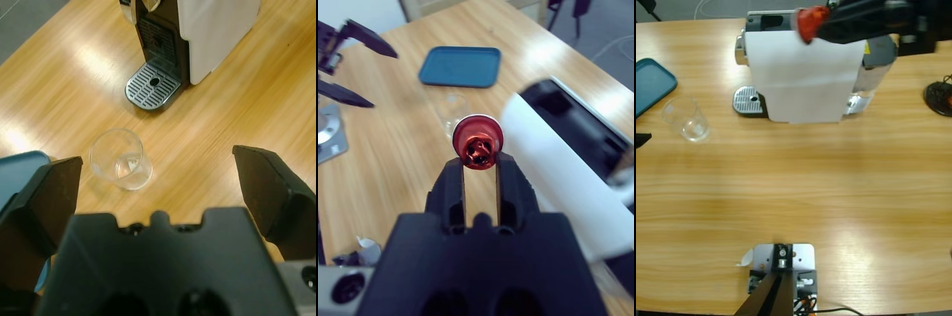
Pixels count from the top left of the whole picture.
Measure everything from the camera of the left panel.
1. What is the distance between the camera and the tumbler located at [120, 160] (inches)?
13.1 in
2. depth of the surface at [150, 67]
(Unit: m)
0.356 m
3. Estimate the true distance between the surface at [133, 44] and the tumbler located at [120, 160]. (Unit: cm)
25.4 cm
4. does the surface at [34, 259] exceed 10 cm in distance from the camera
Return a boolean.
False
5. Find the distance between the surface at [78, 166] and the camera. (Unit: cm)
11.3 cm
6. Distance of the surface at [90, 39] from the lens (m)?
0.446 m
